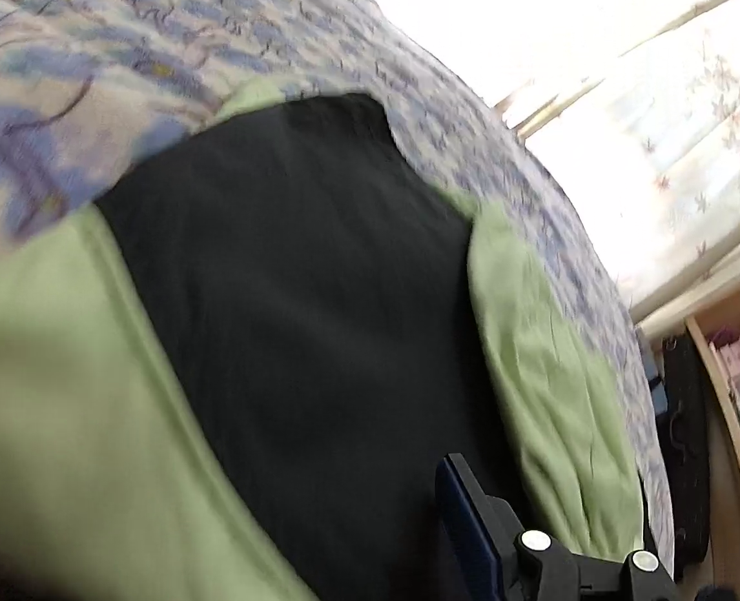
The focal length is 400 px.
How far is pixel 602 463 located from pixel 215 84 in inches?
12.32

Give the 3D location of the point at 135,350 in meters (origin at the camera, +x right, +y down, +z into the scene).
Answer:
(-0.045, 0.008, 0.066)

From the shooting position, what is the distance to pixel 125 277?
72mm

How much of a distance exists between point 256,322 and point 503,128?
1091 millimetres

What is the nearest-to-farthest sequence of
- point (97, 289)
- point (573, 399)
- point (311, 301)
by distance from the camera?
point (97, 289) → point (311, 301) → point (573, 399)

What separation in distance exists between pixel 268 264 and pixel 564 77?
51.26 inches

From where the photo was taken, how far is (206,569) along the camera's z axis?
2.27 inches

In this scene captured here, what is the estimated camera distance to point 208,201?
0.351 feet

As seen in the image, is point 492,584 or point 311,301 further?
point 311,301

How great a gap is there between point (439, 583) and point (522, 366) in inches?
4.50

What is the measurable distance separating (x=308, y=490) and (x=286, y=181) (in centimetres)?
11.3

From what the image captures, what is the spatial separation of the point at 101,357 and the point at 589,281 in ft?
2.640

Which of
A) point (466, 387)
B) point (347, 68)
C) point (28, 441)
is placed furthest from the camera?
point (347, 68)

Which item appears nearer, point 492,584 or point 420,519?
point 492,584

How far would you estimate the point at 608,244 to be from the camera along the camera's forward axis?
1.317 m

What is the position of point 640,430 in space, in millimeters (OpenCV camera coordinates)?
(487, 206, 559)

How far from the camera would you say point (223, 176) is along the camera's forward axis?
0.119 meters

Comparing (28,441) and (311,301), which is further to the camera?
(311,301)

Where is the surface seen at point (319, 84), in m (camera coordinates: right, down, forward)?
(-0.039, -0.191, 0.310)

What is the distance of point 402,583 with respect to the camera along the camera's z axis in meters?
0.093

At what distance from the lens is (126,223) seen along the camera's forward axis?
7.9cm

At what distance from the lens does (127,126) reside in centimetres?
13.1

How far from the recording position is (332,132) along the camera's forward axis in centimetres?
20.7
